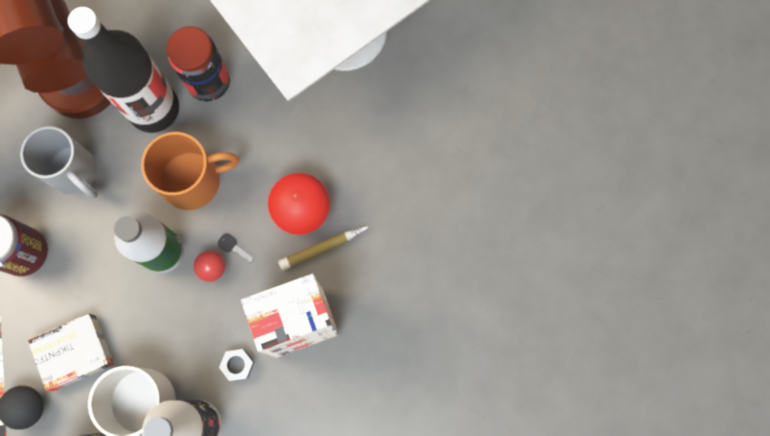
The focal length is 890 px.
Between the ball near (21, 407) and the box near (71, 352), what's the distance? ~9.0cm
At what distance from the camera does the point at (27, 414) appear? 113.8cm.
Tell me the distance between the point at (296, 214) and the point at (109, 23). About 42.2cm apart.
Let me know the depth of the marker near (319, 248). 121.3cm, roughly.
